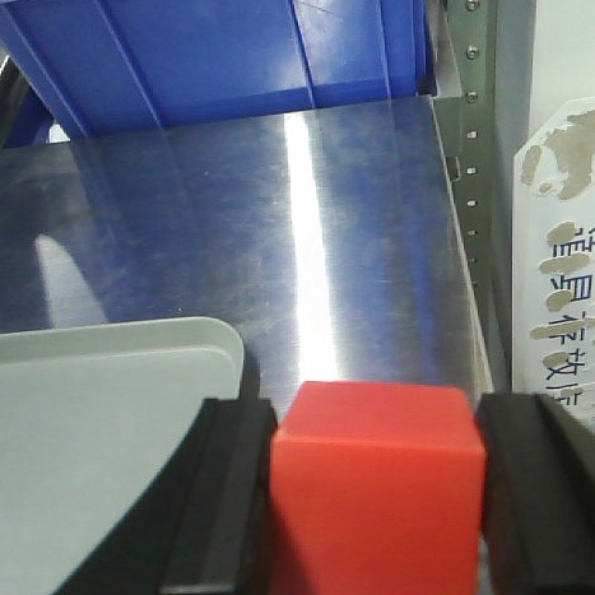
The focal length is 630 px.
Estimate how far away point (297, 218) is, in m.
0.44
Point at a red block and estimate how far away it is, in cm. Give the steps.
Pixel: (377, 449)
Endpoints: (269, 487), (483, 487)
Size in pixels = 483 - 269 = 214 px
True size ~ 3.3 cm
Distance = focal length * true size / size in pixels = 630 * 3.3 / 214 = 9.7 cm
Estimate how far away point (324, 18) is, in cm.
49.0
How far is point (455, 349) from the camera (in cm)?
33.9
